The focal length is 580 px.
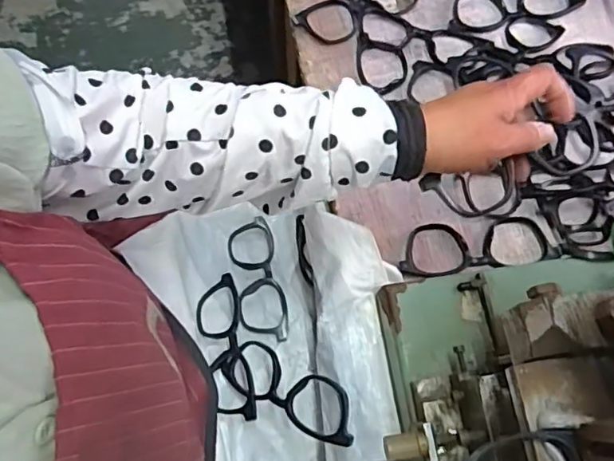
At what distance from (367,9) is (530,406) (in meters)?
0.419

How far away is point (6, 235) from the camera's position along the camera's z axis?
27.3cm

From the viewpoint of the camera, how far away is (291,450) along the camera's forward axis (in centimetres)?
52.3

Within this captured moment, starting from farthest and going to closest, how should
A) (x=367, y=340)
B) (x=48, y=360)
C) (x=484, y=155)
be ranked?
1. (x=367, y=340)
2. (x=484, y=155)
3. (x=48, y=360)

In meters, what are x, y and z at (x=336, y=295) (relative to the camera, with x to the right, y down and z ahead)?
(0.026, 0.056, 0.492)

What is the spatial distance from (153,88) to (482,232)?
308 mm

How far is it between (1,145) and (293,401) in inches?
12.48

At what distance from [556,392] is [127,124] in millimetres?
293

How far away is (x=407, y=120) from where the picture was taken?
1.200 ft

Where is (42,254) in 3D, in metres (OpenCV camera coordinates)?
(-0.132, 0.012, 0.288)

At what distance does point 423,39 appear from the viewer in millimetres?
575

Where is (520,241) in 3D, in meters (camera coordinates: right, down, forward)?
(0.192, 0.010, 0.519)

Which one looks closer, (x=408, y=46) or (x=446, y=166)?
(x=446, y=166)

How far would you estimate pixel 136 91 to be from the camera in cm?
37.4

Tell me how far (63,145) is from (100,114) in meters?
0.043

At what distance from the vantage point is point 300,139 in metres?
0.376

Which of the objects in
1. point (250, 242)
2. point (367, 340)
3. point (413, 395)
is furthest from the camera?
point (250, 242)

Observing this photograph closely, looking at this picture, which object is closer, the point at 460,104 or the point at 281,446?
the point at 460,104

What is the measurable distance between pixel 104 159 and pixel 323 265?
221 millimetres

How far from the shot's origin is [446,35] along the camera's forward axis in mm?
577

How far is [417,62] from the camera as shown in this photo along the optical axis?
0.562 m

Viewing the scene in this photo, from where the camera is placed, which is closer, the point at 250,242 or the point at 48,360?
the point at 48,360

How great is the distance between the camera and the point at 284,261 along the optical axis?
1.988 feet
